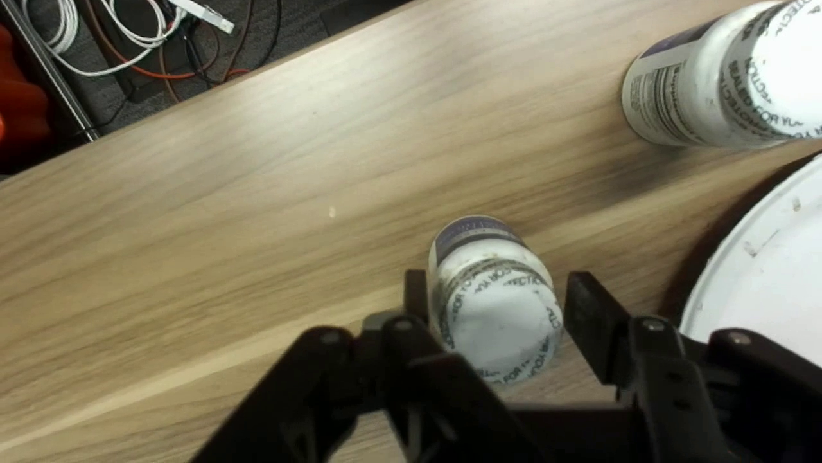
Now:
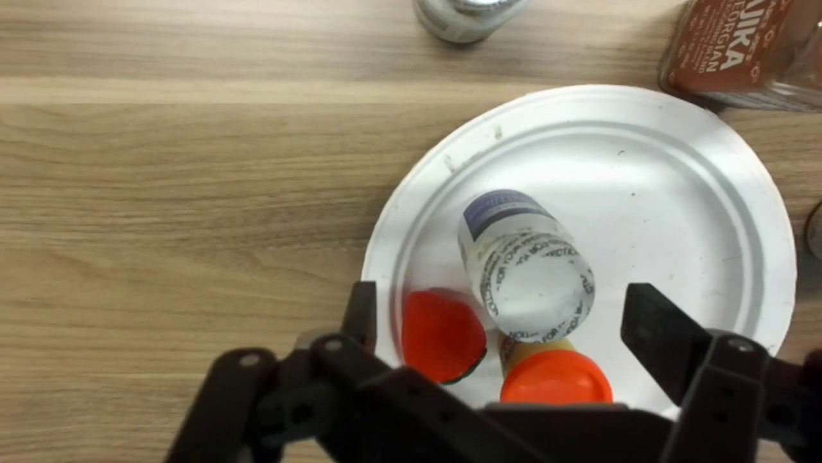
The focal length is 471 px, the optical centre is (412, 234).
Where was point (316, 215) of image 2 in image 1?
hidden
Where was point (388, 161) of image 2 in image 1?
[643, 274]
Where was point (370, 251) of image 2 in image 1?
hidden
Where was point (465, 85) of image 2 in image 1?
[701, 176]
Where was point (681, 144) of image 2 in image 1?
out of view
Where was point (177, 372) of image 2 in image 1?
out of view
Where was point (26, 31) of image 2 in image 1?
[285, 281]
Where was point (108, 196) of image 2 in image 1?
hidden
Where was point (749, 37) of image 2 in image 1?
out of view
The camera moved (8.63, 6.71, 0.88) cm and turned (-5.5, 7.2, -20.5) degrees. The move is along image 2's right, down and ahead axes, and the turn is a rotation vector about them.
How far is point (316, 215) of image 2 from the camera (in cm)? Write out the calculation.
In image 1: hidden, so can't triangulate
Estimated depth ≈ 24.6 cm
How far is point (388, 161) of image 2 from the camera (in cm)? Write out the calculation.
In image 1: (643, 274)
Lens distortion: small
Without the rotation = (643, 274) rotated by (5.5, -7.2, 20.5) degrees = (554, 292)
Shift in x = 554 - 388 = 166 px
Pixels from centre = 554 - 412 = 142 px
Depth = (focal length * move right - pixels from centre * move ahead) / shift = (471 * 8.63 - 142 * 0.88) / 166 = (4064.73 - 124.96) / 166 = 3939.77 / 166 = 23.7 cm
